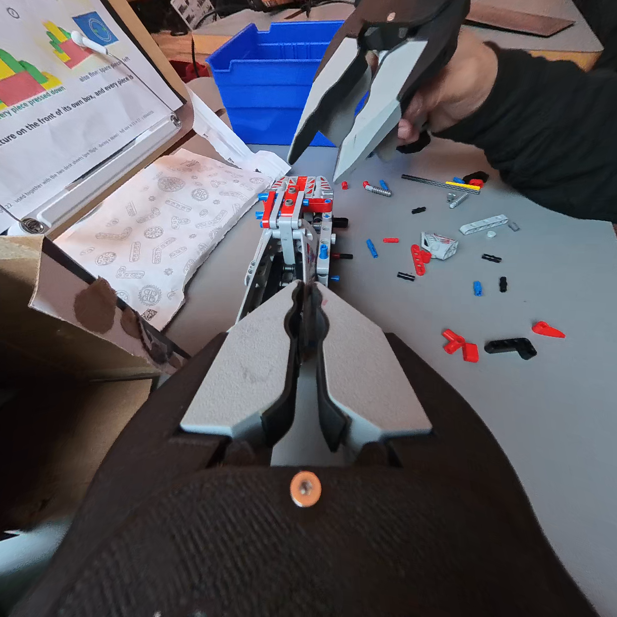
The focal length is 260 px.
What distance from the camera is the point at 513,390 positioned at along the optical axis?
18.6 centimetres

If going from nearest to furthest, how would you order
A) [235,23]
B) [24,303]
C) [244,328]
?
[244,328] → [24,303] → [235,23]

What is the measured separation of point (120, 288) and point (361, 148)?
238 mm

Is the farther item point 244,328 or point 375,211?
point 375,211

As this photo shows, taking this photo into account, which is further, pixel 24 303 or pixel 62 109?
pixel 62 109

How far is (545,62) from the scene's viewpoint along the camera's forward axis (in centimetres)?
21.8

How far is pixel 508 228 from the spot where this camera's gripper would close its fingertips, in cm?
26.3

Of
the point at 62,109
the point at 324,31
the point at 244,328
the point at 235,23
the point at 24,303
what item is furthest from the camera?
the point at 235,23

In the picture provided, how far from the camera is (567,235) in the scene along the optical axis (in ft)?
0.892

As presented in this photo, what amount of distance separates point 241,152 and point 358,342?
1.312 ft

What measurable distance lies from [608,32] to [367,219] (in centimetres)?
103.9

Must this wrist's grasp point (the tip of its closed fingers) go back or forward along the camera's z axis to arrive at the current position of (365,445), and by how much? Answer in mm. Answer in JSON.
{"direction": "back", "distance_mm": 92}

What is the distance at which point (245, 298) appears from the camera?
15.2 cm

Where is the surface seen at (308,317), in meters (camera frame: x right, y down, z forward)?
(0.000, 0.005, 0.140)

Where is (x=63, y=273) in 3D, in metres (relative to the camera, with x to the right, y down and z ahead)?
(-0.087, -0.012, 0.092)

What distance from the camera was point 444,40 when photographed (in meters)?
0.166

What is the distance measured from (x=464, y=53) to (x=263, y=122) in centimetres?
27.0

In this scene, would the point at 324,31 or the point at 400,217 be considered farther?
the point at 324,31

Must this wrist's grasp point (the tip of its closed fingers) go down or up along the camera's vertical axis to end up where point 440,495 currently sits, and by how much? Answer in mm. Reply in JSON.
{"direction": "down", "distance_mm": 50}

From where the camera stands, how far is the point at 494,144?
10.18 inches

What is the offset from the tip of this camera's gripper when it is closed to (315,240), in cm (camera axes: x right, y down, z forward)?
(0.5, -3.3, 2.9)

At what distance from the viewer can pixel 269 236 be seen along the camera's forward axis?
0.567 ft

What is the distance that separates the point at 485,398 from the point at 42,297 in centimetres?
24.4

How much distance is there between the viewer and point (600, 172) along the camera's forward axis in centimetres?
23.8

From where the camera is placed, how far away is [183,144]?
1.381 ft

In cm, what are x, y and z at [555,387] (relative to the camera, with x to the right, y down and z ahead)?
(17.8, 5.7, 18.7)

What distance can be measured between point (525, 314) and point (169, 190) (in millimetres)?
384
